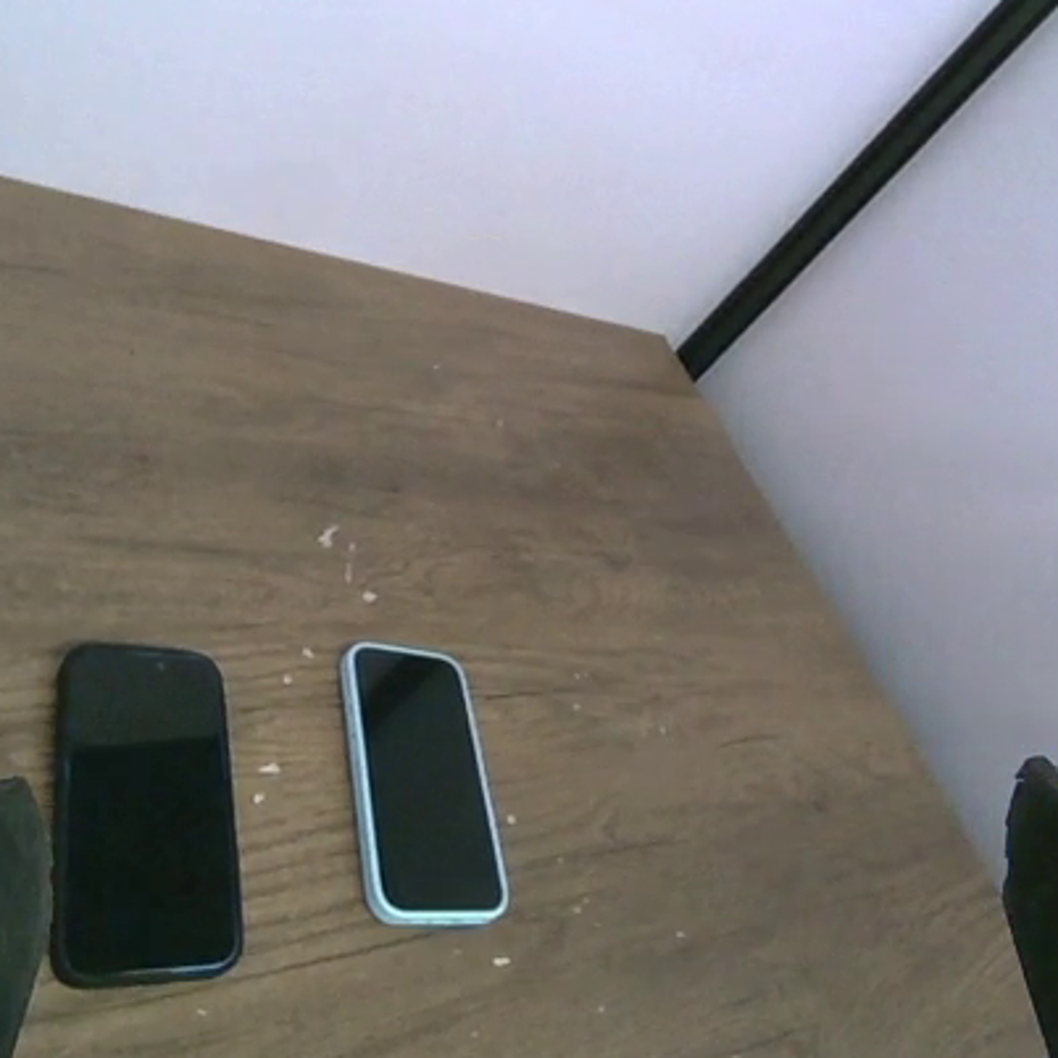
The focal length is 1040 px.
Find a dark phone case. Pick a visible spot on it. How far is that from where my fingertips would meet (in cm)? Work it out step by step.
Where the fingertips would meet: pixel (525, 834), depth: about 9.5 cm
Dark phone case: pixel (130, 654), depth: about 48.9 cm
Ahead = object depth - fingertip depth = 48.9 - 9.5 = 39.4 cm
Right of the fingertips: about -18.5 cm
Down from the fingertips: about 5.8 cm
Total distance = sqrt(ahead^2 + right^2 + down^2) = sqrt(39.4^2 + (-18.5)^2 + 5.8^2) = 43.9 cm
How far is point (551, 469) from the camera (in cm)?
81.3
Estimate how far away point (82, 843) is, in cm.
42.1
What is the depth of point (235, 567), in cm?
57.3
